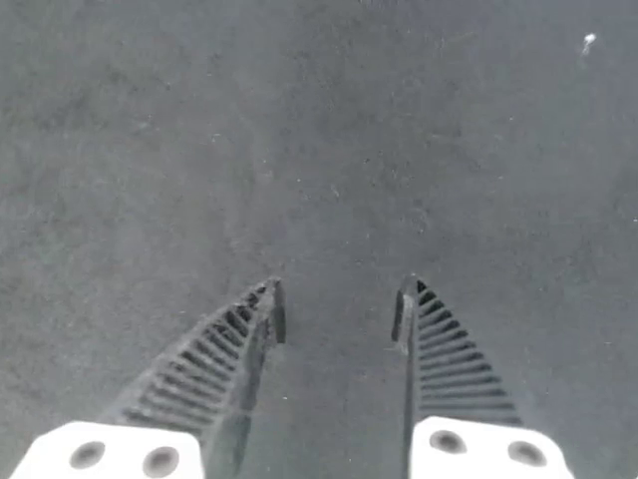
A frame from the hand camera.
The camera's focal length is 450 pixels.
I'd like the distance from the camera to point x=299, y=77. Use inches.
Depth: 7.1 inches.
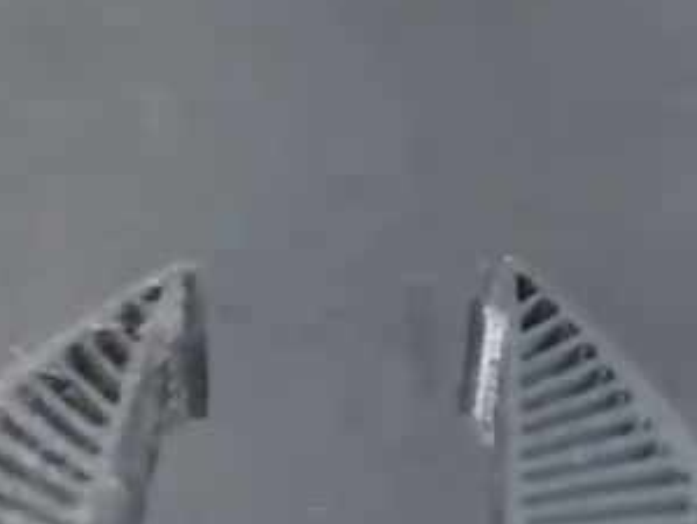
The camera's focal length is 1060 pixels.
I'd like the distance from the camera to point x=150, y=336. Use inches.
Depth: 4.6 inches.
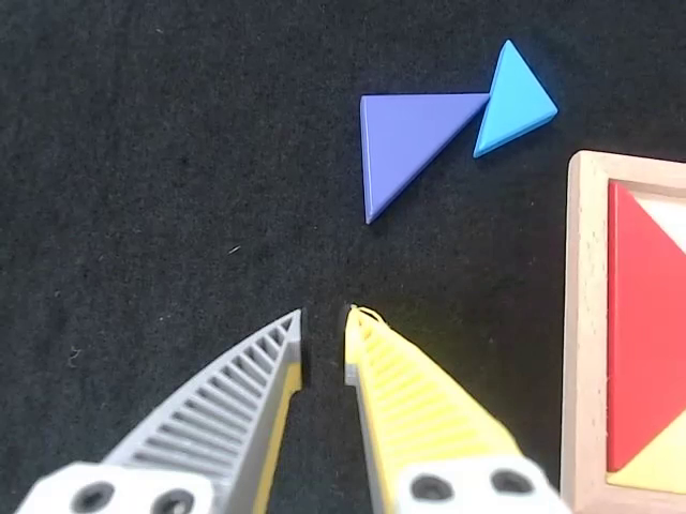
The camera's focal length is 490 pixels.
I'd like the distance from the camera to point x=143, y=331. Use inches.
Depth: 6.5 inches.
